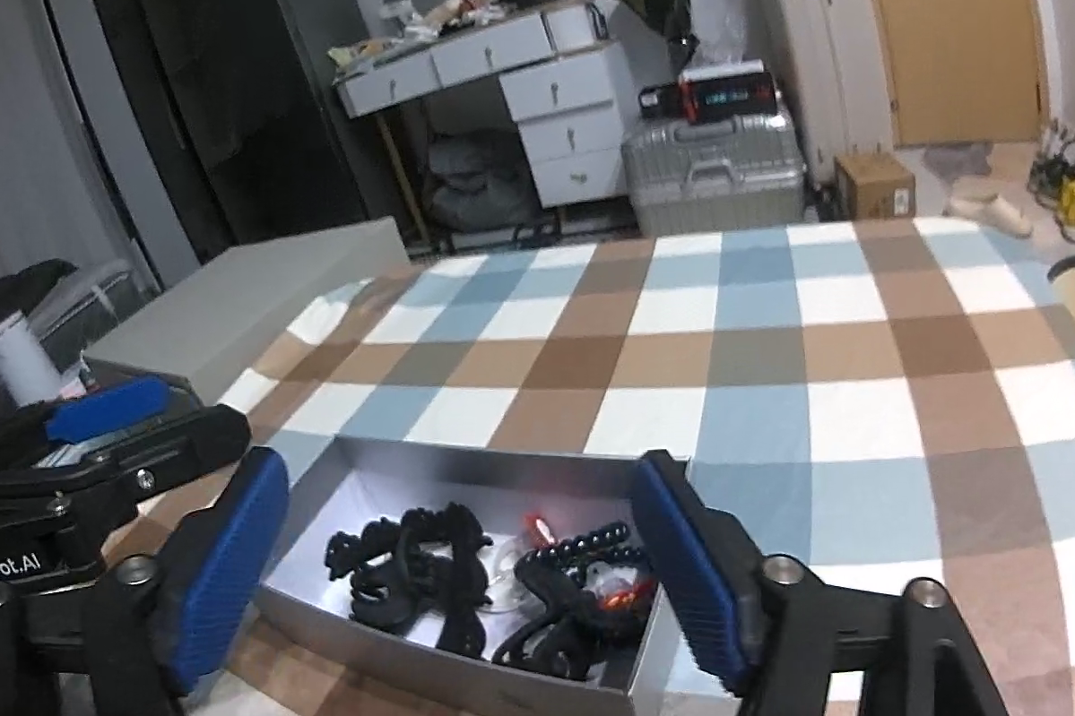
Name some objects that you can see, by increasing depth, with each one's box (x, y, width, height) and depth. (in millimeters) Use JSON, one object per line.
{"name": "gray box", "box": [83, 220, 327, 183], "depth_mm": 573}
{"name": "brown cardboard box", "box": [837, 153, 79, 67], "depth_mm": 1033}
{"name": "silver suitcase", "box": [622, 108, 183, 129], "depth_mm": 1232}

